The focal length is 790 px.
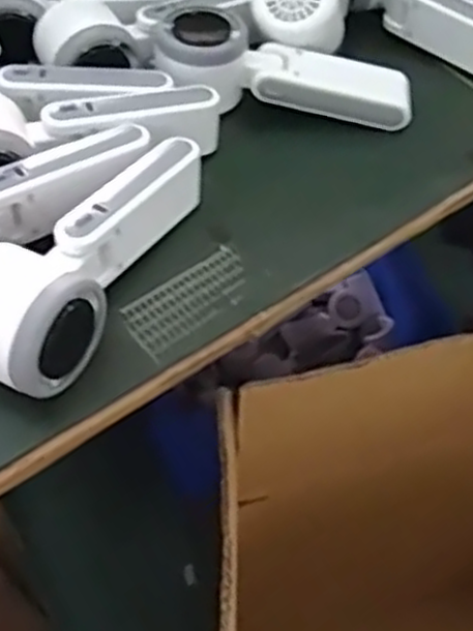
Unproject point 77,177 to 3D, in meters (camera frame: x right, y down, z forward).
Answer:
(-0.084, -0.073, 0.411)

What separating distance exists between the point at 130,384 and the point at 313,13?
0.272 meters

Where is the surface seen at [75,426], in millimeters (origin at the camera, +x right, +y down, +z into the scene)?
(-74, 50, 369)

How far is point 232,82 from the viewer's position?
0.493 m

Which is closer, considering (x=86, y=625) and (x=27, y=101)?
(x=27, y=101)

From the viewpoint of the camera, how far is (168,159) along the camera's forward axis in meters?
0.420

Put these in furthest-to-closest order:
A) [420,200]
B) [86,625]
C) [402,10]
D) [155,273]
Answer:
[86,625] > [402,10] > [420,200] > [155,273]

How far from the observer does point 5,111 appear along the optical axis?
438mm

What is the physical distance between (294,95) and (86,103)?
0.134m

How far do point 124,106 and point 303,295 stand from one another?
0.499 ft

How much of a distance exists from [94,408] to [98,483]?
0.735 metres

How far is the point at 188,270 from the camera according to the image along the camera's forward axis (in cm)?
42.6

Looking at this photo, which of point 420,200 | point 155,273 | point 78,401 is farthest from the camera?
point 420,200

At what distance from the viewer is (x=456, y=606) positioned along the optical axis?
1.018m

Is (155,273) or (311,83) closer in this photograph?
(155,273)

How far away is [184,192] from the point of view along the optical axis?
432 mm

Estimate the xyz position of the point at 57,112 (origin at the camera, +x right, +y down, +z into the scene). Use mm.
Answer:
(-100, -114, 433)

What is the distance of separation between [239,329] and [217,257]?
0.048 metres

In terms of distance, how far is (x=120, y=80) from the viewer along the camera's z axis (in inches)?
18.37

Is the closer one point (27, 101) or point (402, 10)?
point (27, 101)

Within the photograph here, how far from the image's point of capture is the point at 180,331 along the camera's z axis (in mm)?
404

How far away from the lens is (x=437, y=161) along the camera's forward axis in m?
0.494

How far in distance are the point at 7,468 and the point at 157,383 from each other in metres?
0.078
